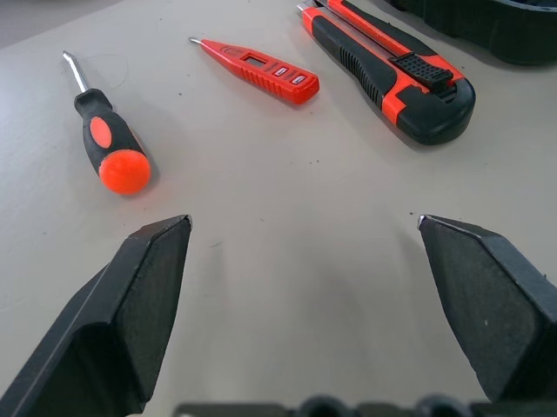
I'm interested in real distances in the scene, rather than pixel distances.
The distance of the spot at (132, 102) from the spot at (498, 285) is about 19.1 centimeters.
The distance of the spot at (430, 55) from the spot at (151, 319) is about 16.6 centimeters.
The distance of the spot at (130, 281) from the spot at (284, 272) is about 6.5 centimeters.
